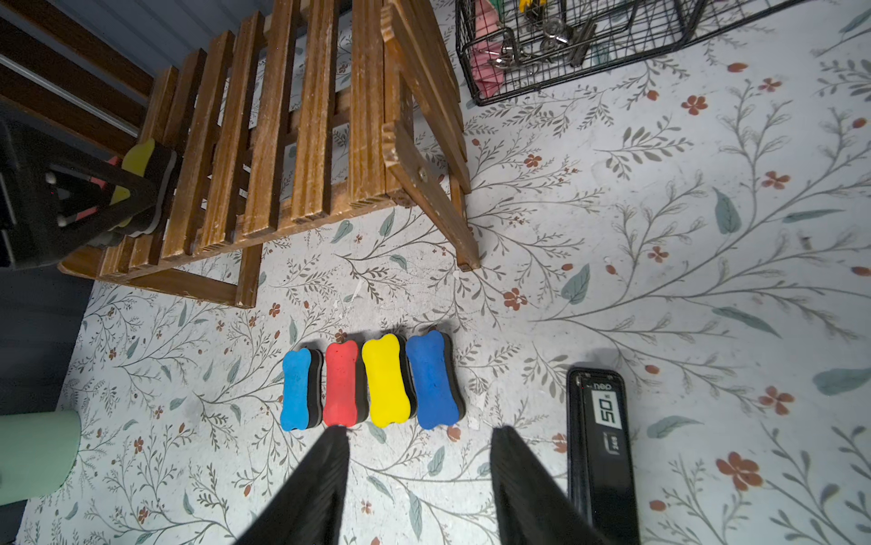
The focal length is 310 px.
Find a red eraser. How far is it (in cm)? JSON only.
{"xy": [346, 405], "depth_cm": 27.8}
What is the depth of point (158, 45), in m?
0.550
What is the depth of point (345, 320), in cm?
33.1
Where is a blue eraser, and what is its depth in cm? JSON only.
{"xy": [428, 349], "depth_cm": 26.3}
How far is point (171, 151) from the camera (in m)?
0.253
